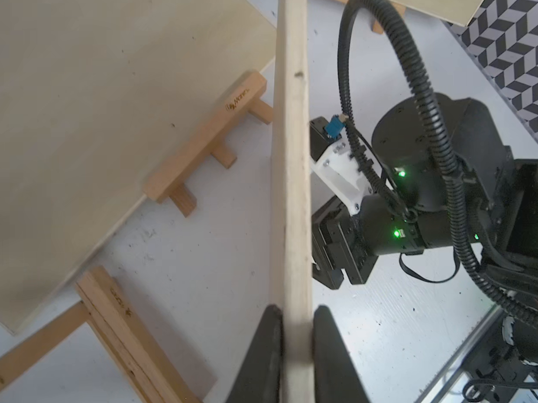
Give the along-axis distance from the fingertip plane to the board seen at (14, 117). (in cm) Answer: 28.4 centimeters
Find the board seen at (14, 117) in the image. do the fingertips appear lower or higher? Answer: lower
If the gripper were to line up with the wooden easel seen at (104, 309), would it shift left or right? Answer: left
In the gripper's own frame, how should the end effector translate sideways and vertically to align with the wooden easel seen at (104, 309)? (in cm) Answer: 16.7 centimeters left, 15.0 centimeters down
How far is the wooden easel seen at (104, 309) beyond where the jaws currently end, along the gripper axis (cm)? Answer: 13.7 centimeters
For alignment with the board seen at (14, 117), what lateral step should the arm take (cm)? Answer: 31.7 centimeters left
